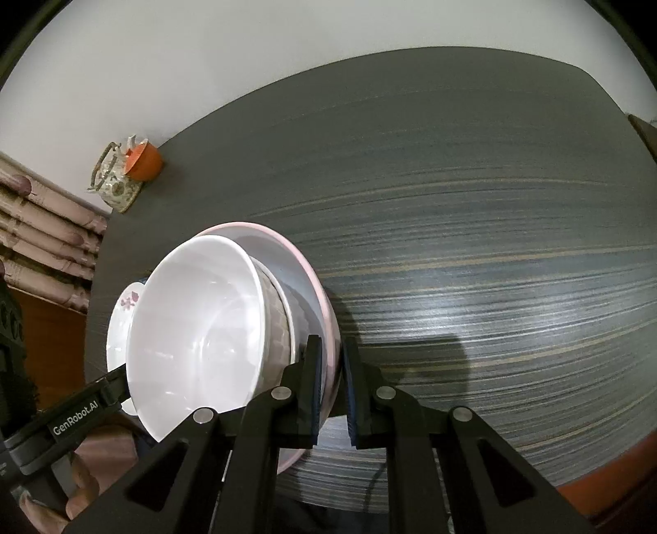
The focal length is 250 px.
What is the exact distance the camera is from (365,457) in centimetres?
15.6

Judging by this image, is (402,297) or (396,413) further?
(402,297)

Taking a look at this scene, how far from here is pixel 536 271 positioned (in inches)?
5.80

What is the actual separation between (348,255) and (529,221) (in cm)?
16.1

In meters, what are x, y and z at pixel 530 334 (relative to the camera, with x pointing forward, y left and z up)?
(0.139, -0.149, -0.040)

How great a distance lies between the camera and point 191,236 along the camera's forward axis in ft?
0.940

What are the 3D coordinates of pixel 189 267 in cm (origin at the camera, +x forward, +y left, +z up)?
(15.3, 9.2, 0.8)

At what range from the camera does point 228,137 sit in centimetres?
33.0

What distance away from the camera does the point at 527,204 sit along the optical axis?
6.33 inches

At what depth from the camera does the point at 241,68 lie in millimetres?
309

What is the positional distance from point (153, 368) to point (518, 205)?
0.313 m

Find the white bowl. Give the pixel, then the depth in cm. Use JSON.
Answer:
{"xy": [197, 329], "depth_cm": 17.1}

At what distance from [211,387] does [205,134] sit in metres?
0.429

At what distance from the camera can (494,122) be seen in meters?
0.189

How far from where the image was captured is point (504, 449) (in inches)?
1.84

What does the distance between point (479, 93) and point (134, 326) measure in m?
0.414

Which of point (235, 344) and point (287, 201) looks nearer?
point (235, 344)

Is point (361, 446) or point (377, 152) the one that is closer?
point (361, 446)
